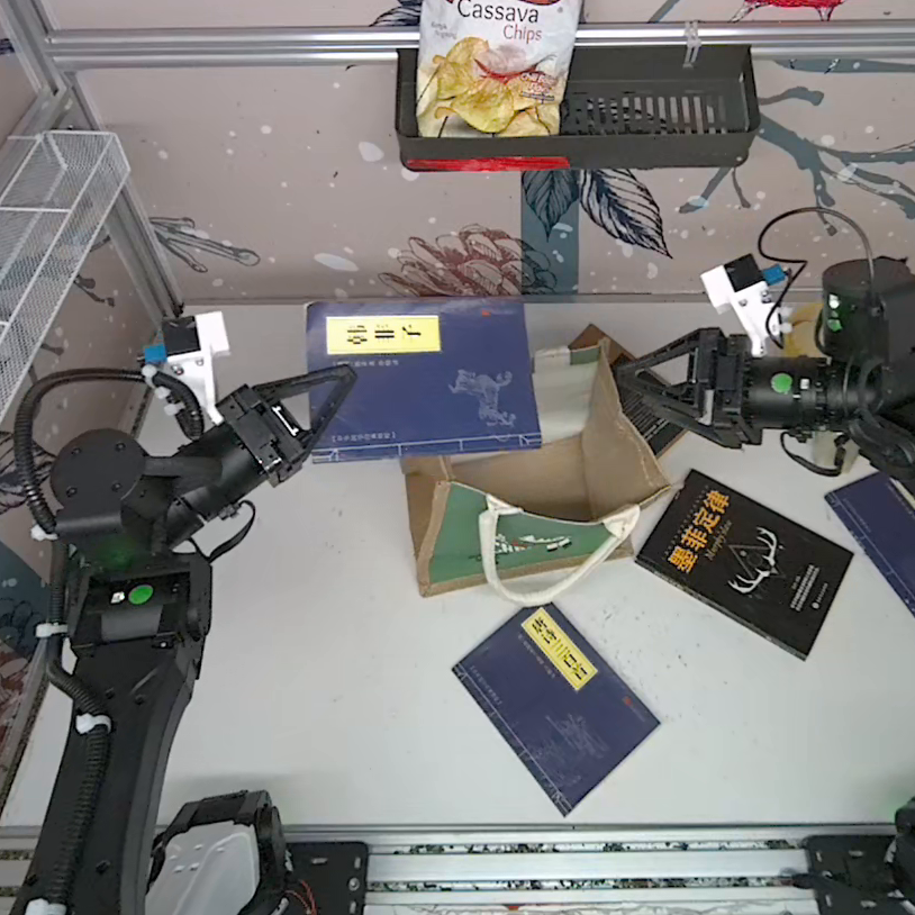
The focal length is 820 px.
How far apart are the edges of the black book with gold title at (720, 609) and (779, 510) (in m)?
0.148
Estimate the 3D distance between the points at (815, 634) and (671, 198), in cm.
60.7
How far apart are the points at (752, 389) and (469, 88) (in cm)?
48.0
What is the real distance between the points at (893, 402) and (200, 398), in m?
0.492
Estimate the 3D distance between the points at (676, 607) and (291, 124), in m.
0.766
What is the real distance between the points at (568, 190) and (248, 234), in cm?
46.9
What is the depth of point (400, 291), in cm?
126.9
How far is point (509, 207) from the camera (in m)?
1.159
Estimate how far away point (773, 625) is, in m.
0.898
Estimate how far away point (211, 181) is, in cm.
112.2
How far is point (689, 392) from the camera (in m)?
0.604
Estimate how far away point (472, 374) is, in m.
0.681
